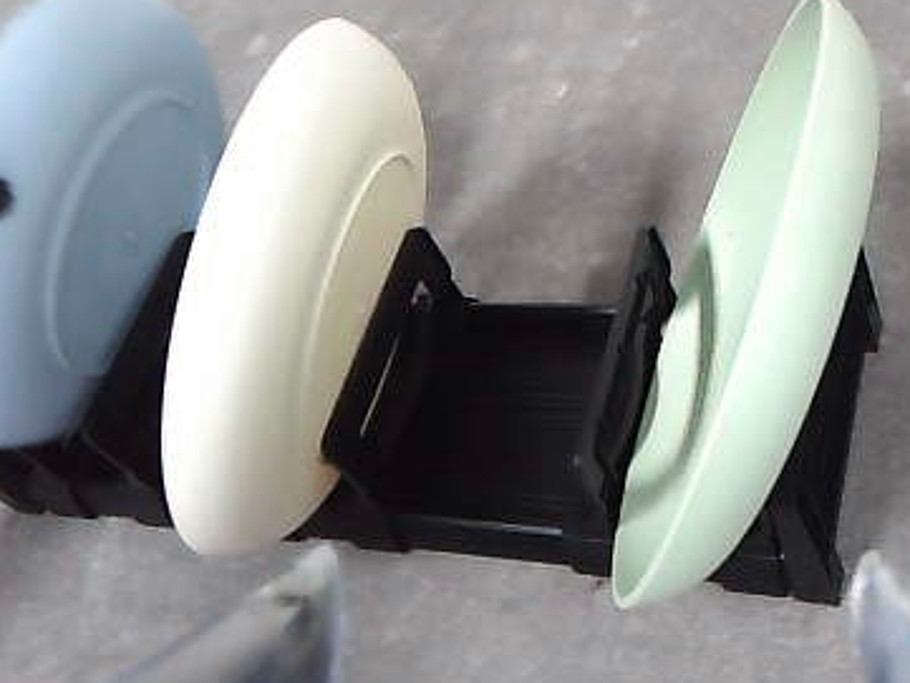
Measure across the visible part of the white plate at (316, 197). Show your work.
Physical span: about 18.3 cm
Edge pixels: (202, 553), (371, 35)
Apparent span = sqrt((371 - 202)^2 + (553 - 35)^2) = 545 px
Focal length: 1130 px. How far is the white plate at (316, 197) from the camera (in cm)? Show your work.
Depth = focal length * physical span / apparent span = 1130 * 18.3 / 545 = 37.9 cm
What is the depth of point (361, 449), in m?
0.433
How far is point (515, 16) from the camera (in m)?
0.637
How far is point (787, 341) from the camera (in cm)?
26.8
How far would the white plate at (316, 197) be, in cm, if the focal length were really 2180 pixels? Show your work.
Depth = focal length * physical span / apparent span = 2180 * 18.3 / 545 = 73.2 cm
